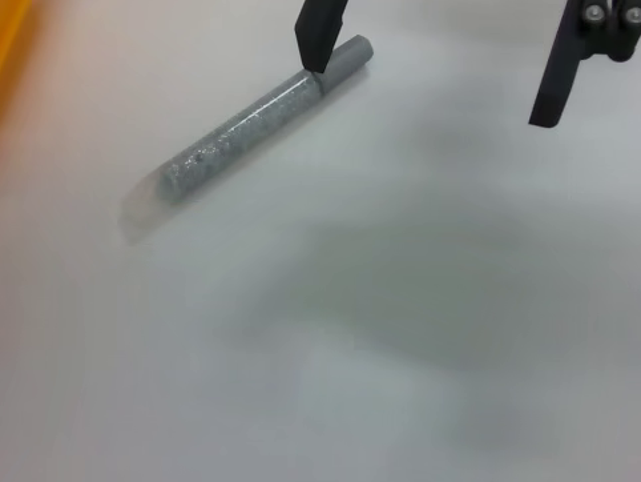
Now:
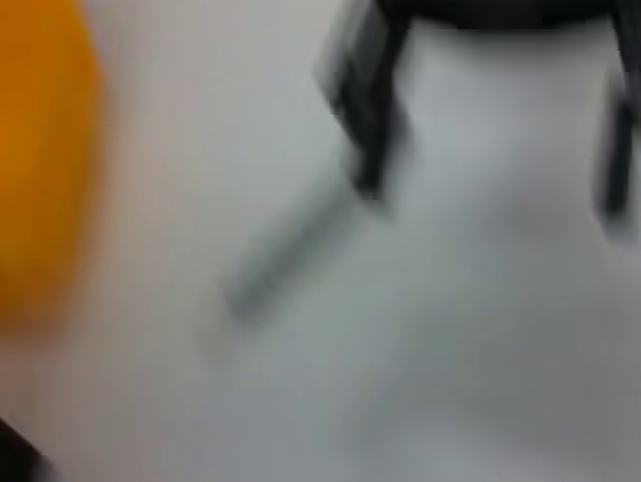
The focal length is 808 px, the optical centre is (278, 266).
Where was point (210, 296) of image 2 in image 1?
[130, 168]
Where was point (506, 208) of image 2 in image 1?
[438, 127]
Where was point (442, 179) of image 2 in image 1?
[380, 89]
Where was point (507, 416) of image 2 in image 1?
[415, 321]
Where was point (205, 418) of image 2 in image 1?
[112, 289]
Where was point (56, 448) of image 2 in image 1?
out of view
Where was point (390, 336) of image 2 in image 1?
[311, 233]
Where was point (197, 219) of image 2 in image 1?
[123, 88]
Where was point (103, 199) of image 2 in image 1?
[20, 50]
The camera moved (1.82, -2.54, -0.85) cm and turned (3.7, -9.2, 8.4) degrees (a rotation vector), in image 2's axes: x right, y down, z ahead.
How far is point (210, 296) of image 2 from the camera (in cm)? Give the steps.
Same point in image 1: (130, 168)
Lens distortion: small
With the camera's turn undone = (130, 168) rotated by (-3.7, 9.2, -8.4) degrees = (253, 235)
Disparity in y = 235 − 296 = -61 px
Pixels from centre = 235 − 266 = -31 px
Depth = (focal length × move down − pixels from centre × move ahead) / disparity = (808 × (-2.54) − (-31) × (-0.85)) / (-61) = (-2052.32 − 26.35) / (-61) = -2078.67 / (-61) = 34.1 cm
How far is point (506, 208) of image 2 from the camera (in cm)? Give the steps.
Same point in image 1: (438, 127)
Lens distortion: small
With the camera's turn undone = (438, 127) rotated by (-3.7, 9.2, -8.4) degrees = (556, 143)
Disparity in y = 143 − 208 = -65 px
Pixels from centre = 143 − 266 = -123 px
Depth = (focal length × move down − pixels from centre × move ahead) / disparity = (808 × (-2.54) − (-123) × (-0.85)) / (-65) = (-2052.32 − 104.55) / (-65) = -2156.87 / (-65) = 33.2 cm
